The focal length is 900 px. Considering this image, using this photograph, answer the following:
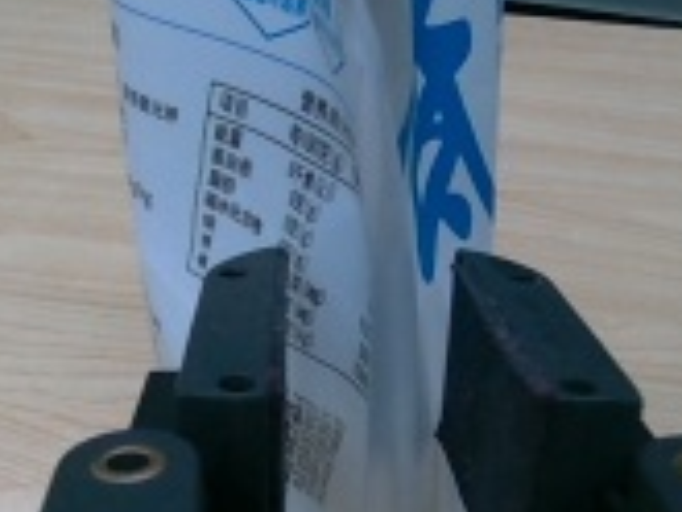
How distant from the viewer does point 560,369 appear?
0.259ft

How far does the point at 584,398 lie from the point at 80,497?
0.134ft

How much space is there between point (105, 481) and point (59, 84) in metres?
0.339

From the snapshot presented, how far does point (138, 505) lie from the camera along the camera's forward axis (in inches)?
2.50

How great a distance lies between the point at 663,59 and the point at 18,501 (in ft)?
1.091

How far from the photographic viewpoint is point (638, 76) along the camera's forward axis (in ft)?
1.293

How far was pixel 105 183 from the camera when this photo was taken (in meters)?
0.312

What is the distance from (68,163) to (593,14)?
4.605 ft

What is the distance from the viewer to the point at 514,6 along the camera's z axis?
1594 millimetres

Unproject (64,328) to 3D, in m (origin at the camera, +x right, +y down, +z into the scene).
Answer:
(-0.078, 0.020, 0.248)

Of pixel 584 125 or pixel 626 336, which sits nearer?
pixel 626 336

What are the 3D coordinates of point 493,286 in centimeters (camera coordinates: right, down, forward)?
(1.6, 0.3, 9.6)

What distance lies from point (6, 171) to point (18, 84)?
0.075 meters

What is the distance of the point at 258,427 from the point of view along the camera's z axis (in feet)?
0.234

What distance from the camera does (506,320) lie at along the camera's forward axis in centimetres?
8.9

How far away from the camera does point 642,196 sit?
31.4cm

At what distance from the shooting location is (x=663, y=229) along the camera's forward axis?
0.974 ft

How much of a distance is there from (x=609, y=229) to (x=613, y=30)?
17.4cm

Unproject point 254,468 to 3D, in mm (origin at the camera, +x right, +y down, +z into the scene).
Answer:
(-7, 17, 72)
